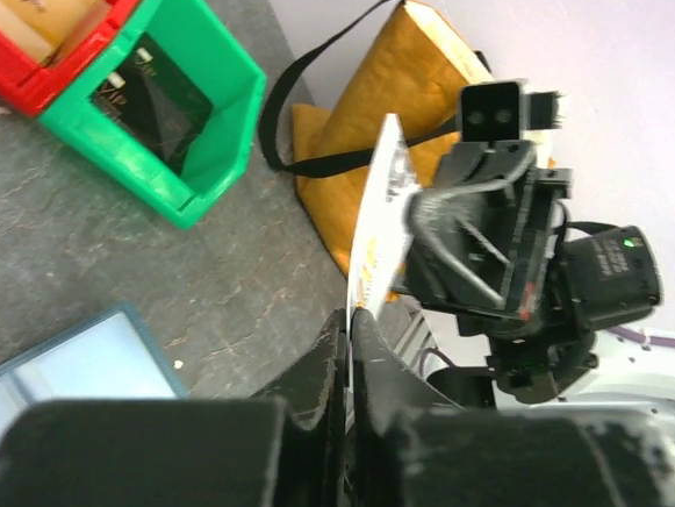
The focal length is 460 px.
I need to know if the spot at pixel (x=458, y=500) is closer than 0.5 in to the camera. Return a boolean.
False

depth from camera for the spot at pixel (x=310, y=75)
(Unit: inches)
29.5 in.

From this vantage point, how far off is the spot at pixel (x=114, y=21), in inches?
11.8 in.

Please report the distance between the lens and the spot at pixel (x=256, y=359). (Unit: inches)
16.3 in.

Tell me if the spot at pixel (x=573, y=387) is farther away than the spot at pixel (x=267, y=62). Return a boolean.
False

